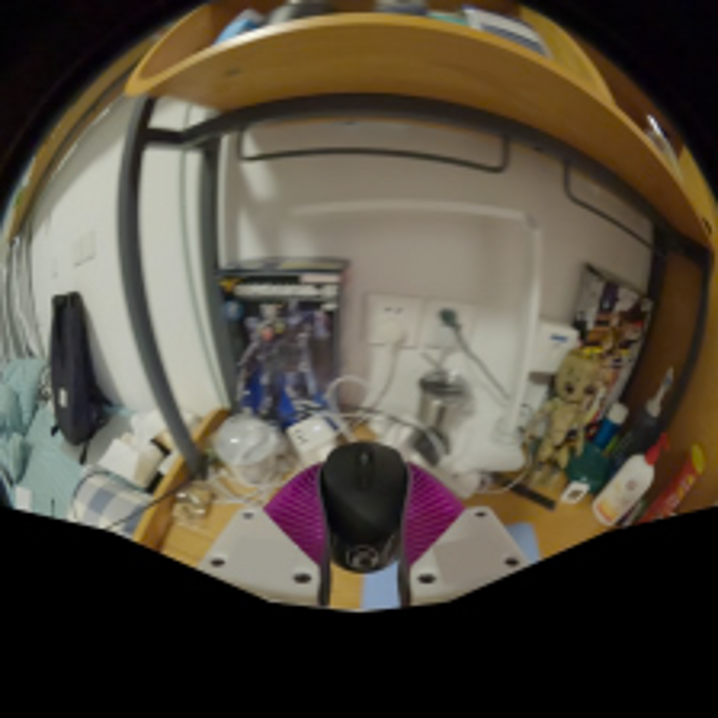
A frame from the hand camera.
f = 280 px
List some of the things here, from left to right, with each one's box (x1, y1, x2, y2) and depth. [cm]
- clear plastic container: [212, 413, 282, 487], 37.0 cm
- boxed robot figure: [218, 256, 349, 430], 38.5 cm
- white power adapter: [285, 417, 337, 468], 42.4 cm
- white power outlet: [365, 295, 423, 346], 44.8 cm
- white power adapter: [378, 317, 407, 346], 46.2 cm
- white power outlet: [420, 298, 478, 349], 46.0 cm
- wooden figurine: [526, 349, 603, 484], 34.4 cm

